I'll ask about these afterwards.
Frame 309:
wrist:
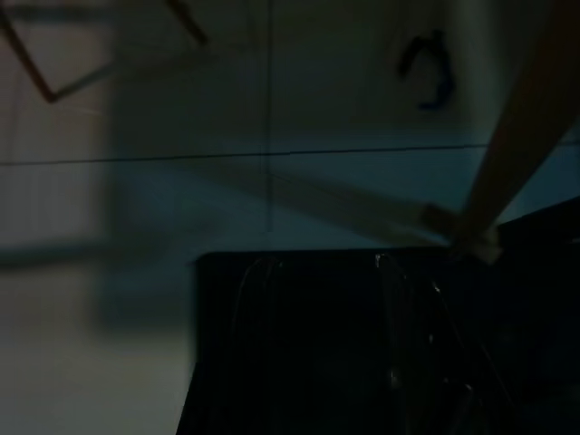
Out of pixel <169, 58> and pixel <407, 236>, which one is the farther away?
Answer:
Pixel <169, 58>
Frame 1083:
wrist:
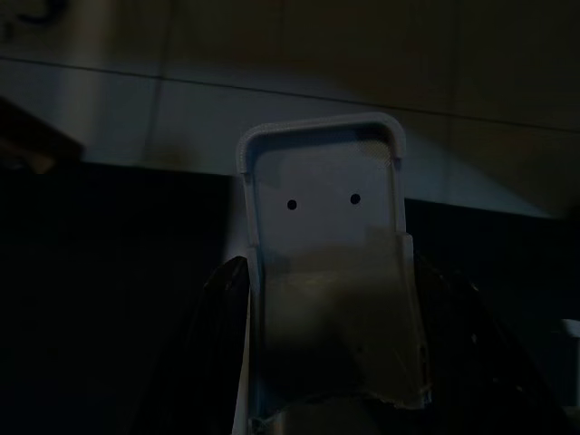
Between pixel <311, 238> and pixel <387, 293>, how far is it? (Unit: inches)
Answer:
1.1 inches
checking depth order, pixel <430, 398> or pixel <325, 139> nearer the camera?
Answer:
Pixel <430, 398>
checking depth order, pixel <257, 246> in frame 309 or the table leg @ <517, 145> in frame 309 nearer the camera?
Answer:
The table leg @ <517, 145> in frame 309
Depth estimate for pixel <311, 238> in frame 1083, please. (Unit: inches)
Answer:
4.4 inches
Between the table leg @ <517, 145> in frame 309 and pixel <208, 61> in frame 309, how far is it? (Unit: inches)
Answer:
27.3 inches
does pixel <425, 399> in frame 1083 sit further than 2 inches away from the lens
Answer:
Yes
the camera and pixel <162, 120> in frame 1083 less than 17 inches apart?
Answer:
No
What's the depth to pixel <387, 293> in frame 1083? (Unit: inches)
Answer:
4.1 inches
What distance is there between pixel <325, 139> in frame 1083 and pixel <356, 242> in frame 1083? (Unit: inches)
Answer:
1.3 inches
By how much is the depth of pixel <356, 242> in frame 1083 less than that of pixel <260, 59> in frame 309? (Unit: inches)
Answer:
26.8 inches
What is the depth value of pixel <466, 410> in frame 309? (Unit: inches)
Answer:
2.4 inches
